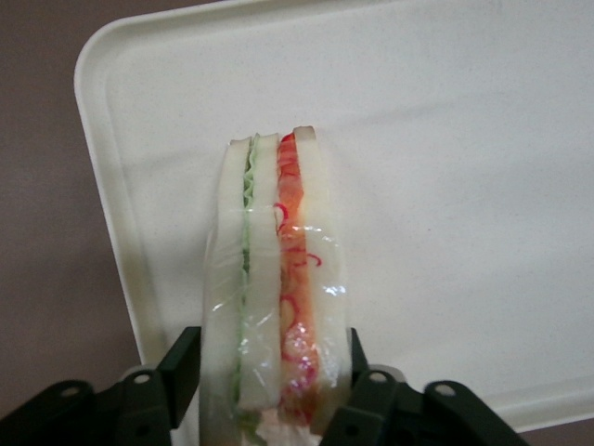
For the fingertips to be even with the tray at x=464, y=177, the arm must advance 6 centimeters.
Horizontally, the tray is offset from the gripper to the right.
The in-plane displacement between the gripper axis and the sandwich amounts to 0 centimeters to the right and 4 centimeters up.
In the eye-in-hand camera, the up/down gap between the gripper's aim and the tray is 7 centimeters up.
Looking through the camera, the sandwich is about 12 centimeters away.
